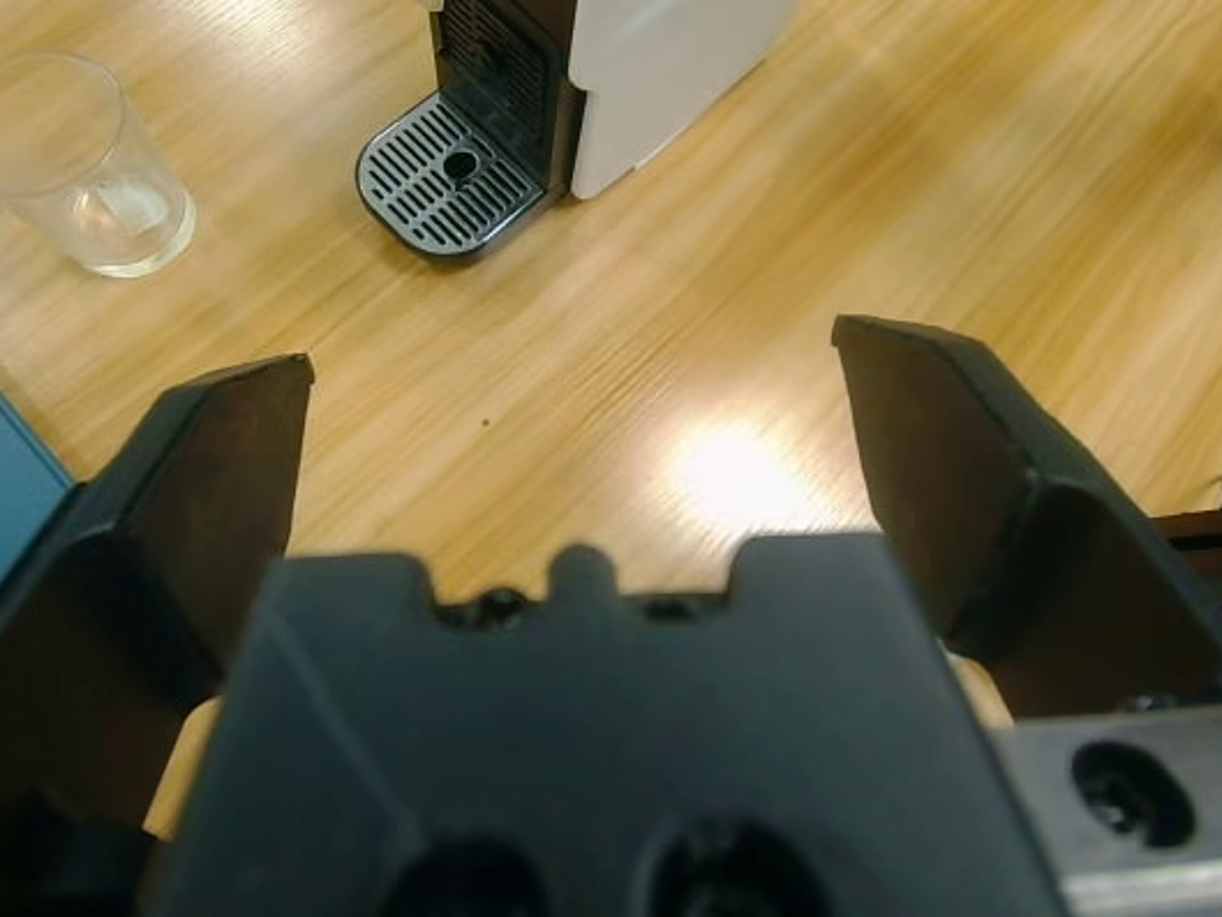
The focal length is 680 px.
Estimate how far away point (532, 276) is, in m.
0.382
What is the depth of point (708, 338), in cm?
38.3
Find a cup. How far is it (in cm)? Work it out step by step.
Position in the image: (49, 137)
Edges: (32, 225), (127, 97)
Apparent size = √((127 − 32)² + (225 − 97)²) = 159 px
Real size ≈ 7.4 cm
Distance from the camera = focal length × real size ÷ apparent size = 680 × 7.4 ÷ 159 = 31.6 cm
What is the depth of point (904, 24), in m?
0.456
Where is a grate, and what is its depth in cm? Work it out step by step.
Position in the image: (435, 179)
Edges: (387, 130), (494, 236)
Apparent size = √((494 − 387)² + (236 − 130)²) = 151 px
Real size ≈ 8.2 cm
Distance from the camera = focal length × real size ÷ apparent size = 680 × 8.2 ÷ 151 = 36.9 cm
